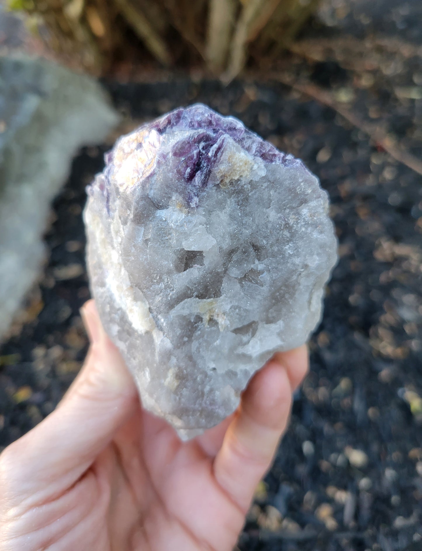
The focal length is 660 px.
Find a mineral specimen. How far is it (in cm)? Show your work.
Pixel: (206, 258)
Opposite edges: (200, 432), (206, 107)
Span in the image = √((206 - 200)² + (432 - 107)²) = 325 px
Actual span ≈ 10.2 cm
Distance = focal length · actual span / span in the image = 660 · 10.2 / 325 = 20.7 cm
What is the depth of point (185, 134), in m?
0.196
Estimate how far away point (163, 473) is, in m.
0.269
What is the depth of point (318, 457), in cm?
30.3
